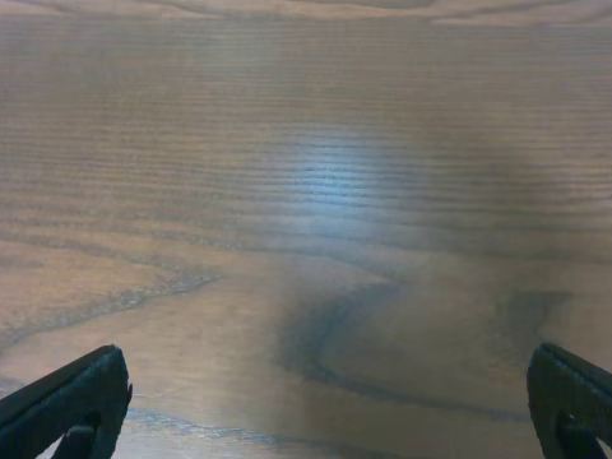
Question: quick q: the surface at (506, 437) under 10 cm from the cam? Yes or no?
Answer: no

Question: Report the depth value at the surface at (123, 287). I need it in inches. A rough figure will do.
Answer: Looks like 8 in.

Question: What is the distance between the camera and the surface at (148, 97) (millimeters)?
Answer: Estimated at 246 mm.

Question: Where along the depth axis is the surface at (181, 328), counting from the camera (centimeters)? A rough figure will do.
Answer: Maybe 18 cm.

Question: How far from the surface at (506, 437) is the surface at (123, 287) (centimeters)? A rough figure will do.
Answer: They're about 18 cm apart.

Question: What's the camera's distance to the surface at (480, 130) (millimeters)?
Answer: About 225 mm.

